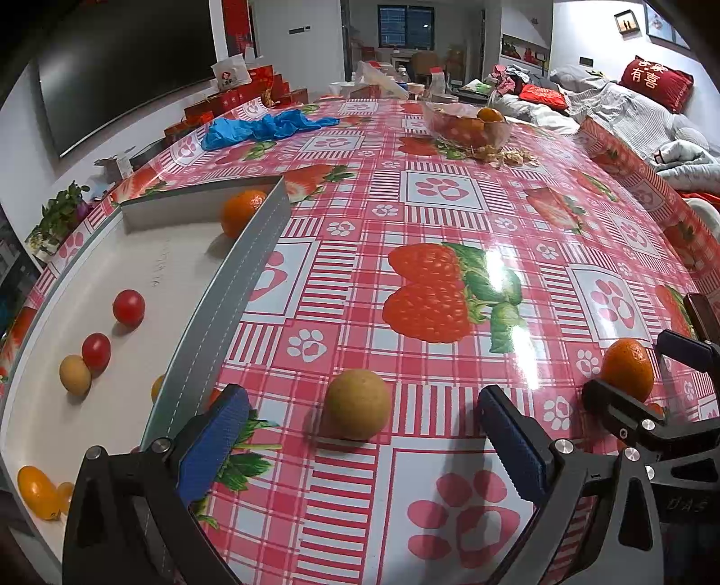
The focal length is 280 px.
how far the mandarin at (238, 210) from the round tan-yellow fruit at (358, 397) 5.5 in
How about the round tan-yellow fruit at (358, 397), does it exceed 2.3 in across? no
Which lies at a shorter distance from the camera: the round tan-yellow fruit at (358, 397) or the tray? the round tan-yellow fruit
